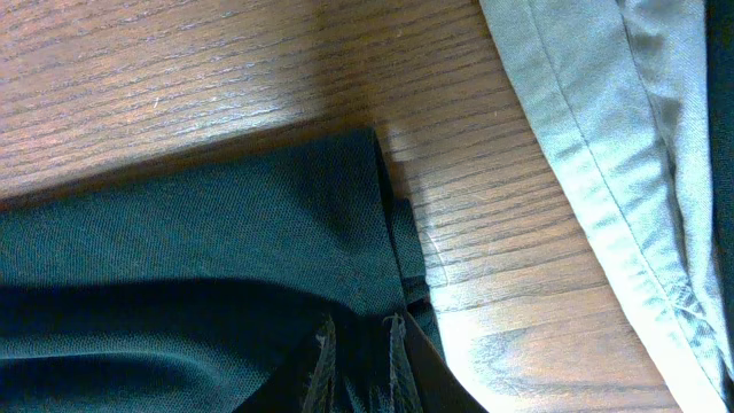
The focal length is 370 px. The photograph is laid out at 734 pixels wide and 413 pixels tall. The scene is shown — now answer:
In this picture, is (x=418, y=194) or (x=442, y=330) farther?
(x=442, y=330)

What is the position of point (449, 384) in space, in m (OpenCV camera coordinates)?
(0.014, 0.029, 0.060)

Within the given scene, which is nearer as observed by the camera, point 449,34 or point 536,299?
point 449,34

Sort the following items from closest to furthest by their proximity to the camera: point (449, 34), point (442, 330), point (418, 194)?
point (449, 34), point (418, 194), point (442, 330)

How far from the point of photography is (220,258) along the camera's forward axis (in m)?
0.132

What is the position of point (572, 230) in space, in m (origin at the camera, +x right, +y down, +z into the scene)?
(0.078, 0.009, 0.137)

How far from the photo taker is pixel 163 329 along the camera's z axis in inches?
5.25

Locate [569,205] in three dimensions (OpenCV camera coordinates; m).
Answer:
(0.074, 0.000, 0.133)

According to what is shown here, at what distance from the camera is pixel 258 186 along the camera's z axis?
0.122 m

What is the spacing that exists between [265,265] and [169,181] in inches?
1.69

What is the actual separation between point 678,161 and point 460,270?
0.249ft

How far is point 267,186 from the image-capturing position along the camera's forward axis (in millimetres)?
121

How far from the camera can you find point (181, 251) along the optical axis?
0.428 feet

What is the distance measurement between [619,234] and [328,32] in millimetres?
120

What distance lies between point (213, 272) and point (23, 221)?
0.068 m

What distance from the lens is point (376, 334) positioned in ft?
0.454

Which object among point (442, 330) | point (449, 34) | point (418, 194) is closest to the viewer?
point (449, 34)

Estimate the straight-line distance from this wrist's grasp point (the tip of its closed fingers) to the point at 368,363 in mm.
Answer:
49

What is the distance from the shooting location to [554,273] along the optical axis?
145mm

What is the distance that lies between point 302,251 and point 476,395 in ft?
0.367

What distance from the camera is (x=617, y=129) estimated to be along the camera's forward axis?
0.386ft

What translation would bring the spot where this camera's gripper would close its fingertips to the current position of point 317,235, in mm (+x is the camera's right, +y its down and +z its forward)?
(-15, -25, 30)

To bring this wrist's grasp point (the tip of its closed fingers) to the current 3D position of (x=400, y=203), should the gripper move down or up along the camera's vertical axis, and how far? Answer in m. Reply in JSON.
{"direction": "up", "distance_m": 0.035}

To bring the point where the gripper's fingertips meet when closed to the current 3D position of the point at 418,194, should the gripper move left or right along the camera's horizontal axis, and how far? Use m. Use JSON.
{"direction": "right", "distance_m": 0.019}

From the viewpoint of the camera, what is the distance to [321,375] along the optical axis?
0.071m

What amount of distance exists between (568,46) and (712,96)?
3.8 cm

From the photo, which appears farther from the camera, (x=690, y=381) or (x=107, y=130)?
(x=690, y=381)
